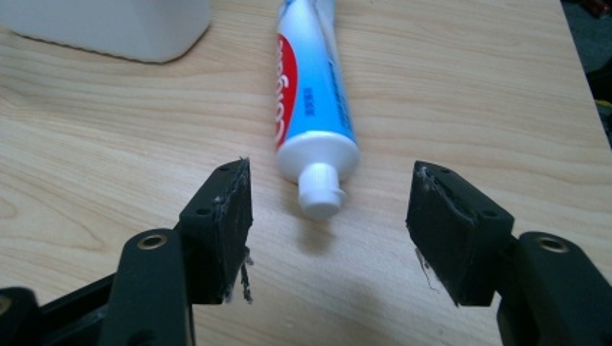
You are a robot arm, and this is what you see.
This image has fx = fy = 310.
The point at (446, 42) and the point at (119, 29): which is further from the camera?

The point at (446, 42)

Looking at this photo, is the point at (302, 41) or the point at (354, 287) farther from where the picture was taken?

The point at (302, 41)

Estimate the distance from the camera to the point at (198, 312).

12cm

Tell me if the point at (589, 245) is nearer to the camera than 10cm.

No

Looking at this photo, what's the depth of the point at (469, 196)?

8cm

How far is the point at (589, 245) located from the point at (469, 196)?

11cm

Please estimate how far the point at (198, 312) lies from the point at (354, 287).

6cm

